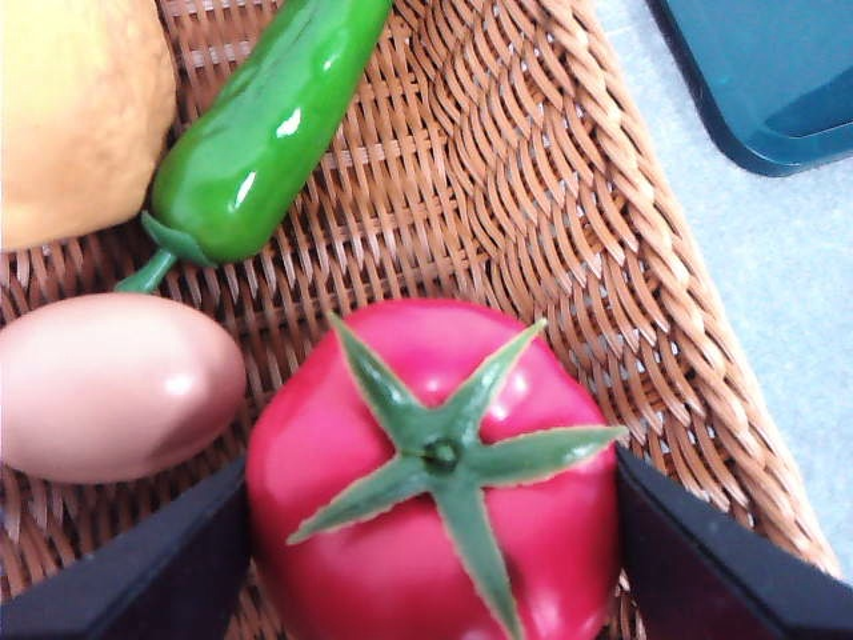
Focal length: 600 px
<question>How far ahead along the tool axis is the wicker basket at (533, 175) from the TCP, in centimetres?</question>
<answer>6.3 centimetres</answer>
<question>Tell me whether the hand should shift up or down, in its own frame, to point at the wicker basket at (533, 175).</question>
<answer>up</answer>
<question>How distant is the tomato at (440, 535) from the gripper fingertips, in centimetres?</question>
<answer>2.1 centimetres</answer>
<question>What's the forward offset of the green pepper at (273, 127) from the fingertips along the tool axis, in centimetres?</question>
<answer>6.3 centimetres</answer>
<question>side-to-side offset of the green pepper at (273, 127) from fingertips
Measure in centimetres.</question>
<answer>left by 4.4 centimetres</answer>
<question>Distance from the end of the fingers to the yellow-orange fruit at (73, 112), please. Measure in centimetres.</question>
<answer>11.2 centimetres</answer>
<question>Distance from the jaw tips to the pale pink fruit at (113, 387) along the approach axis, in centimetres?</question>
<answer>1.4 centimetres</answer>
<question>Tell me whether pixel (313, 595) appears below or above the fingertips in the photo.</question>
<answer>below</answer>
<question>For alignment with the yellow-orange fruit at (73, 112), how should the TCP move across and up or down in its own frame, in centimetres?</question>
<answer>left by 8.2 centimetres, up by 6.7 centimetres</answer>
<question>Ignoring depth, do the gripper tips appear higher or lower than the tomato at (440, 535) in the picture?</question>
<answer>higher</answer>
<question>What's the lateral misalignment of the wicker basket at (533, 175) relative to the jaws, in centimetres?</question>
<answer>right by 2.5 centimetres</answer>
